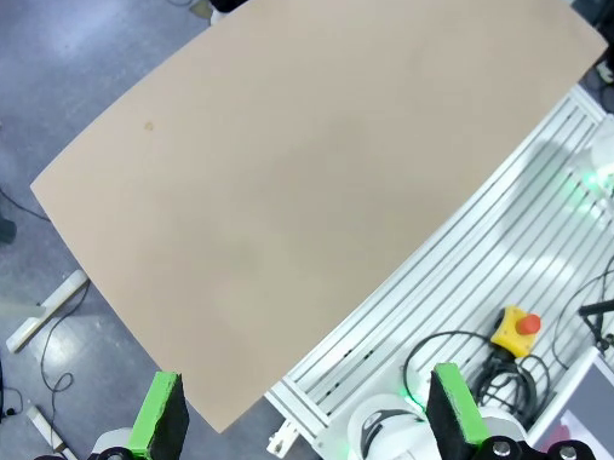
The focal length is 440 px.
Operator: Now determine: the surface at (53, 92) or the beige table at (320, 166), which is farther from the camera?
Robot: The surface at (53, 92).
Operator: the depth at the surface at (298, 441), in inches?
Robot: Looks like 57.7 in.
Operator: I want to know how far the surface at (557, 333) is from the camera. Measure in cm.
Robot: 81.3 cm or so.
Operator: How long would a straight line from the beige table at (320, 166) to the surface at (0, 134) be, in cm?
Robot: About 189.2 cm, straight-line.
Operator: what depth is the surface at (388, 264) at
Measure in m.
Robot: I'd say 0.709 m.
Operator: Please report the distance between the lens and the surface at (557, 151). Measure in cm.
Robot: About 90.7 cm from the camera.
